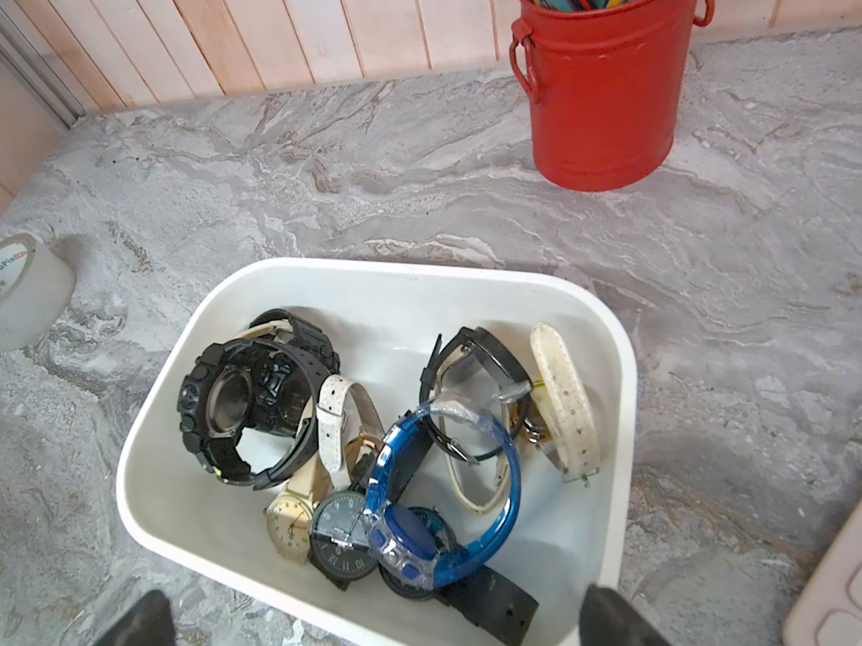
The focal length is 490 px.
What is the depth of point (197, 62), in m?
0.596
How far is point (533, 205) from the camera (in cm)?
35.3
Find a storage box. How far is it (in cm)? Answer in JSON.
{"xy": [384, 307], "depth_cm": 30.0}
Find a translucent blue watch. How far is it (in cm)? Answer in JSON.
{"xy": [423, 565], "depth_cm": 22.0}
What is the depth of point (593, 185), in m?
0.334
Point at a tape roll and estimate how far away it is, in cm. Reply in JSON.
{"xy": [10, 298], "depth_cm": 44.3}
